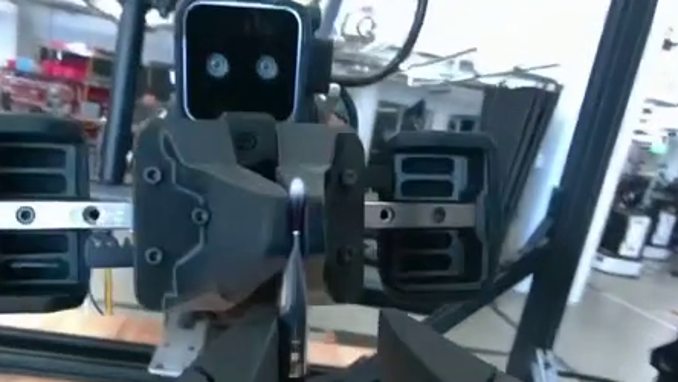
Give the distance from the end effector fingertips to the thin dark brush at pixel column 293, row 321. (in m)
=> 0.01 metres
